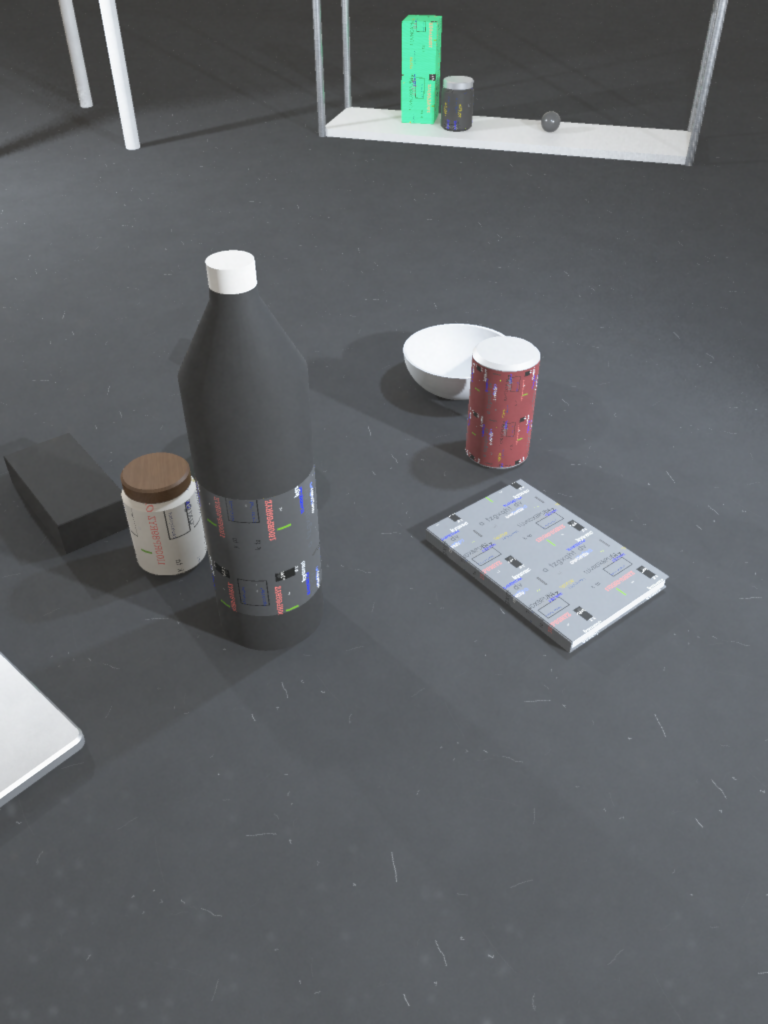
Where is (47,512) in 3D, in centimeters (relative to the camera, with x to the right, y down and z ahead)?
(-30.6, 0.0, 78.5)

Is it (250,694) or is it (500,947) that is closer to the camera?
(500,947)

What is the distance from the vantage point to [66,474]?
0.83 metres

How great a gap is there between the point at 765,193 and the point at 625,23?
5.401 feet

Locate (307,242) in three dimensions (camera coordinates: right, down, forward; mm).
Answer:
(-122, -429, 1373)

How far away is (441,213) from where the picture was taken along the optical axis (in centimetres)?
147.1

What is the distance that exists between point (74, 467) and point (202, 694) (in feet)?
0.99

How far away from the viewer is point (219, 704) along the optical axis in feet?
2.15

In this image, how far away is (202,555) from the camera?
0.78m

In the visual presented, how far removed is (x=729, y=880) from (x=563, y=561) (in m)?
0.29

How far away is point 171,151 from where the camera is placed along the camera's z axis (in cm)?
175.1

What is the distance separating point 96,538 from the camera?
2.635 ft

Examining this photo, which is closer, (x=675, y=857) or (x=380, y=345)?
(x=675, y=857)

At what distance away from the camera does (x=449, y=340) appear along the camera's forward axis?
1048mm

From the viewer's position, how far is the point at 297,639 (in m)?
0.70

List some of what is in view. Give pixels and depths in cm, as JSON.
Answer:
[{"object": "bottle", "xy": [253, 462], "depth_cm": 58.2}, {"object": "bowl", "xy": [444, 358], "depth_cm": 104.8}]

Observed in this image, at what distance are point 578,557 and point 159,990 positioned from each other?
1.537ft

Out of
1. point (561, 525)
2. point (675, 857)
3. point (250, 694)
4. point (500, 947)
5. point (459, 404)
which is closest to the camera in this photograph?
point (500, 947)
